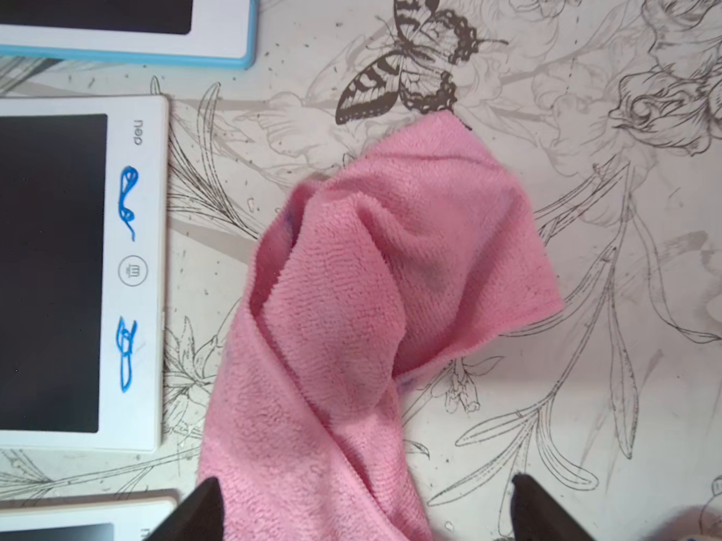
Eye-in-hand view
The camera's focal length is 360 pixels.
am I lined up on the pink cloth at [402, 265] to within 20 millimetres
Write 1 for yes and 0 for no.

0

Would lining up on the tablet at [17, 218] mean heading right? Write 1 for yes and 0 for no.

0

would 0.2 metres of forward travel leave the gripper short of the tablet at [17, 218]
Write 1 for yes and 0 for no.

0

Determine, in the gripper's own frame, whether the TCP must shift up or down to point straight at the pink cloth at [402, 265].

up

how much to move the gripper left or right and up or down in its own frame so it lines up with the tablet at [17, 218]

left by 16.8 centimetres; up by 4.3 centimetres

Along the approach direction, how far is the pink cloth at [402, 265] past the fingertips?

about 7.8 centimetres

